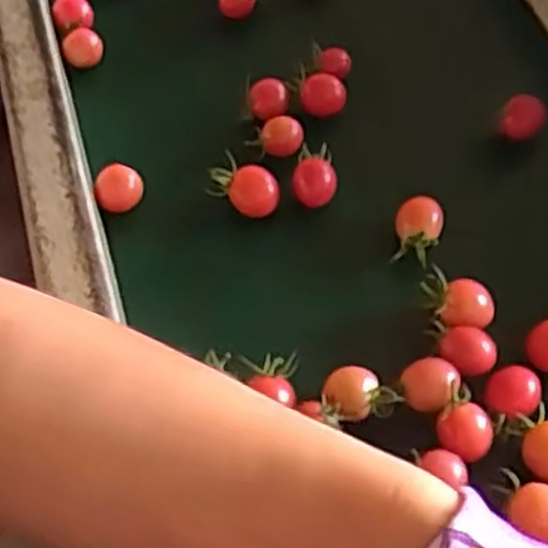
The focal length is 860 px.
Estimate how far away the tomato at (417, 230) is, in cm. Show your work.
Endpoints: (421, 194), (421, 265)
Real span ≈ 3.8 cm
Apparent span = 265 − 194 = 71 px
Depth = focal length × real span ÷ apparent span = 860 × 3.8 ÷ 71 = 46.0 cm
